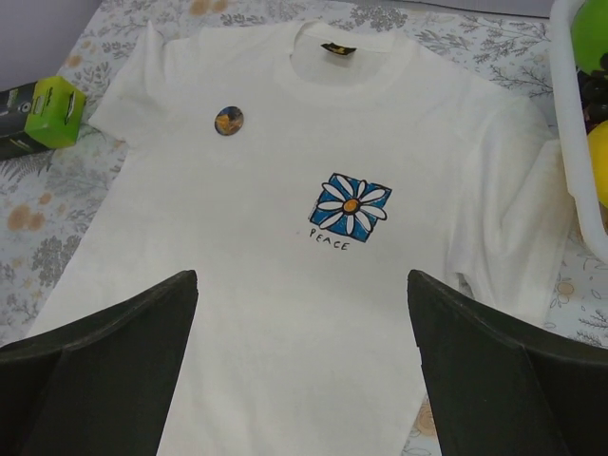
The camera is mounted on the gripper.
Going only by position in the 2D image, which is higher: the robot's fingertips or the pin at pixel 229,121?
The pin at pixel 229,121 is higher in the 2D image.
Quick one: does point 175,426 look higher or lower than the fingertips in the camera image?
In the camera image, point 175,426 appears lower than the fingertips.
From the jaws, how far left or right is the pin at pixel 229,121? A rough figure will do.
Best guess: 10 cm to the left.
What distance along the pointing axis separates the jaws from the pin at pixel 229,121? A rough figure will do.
Approx. 37 cm.
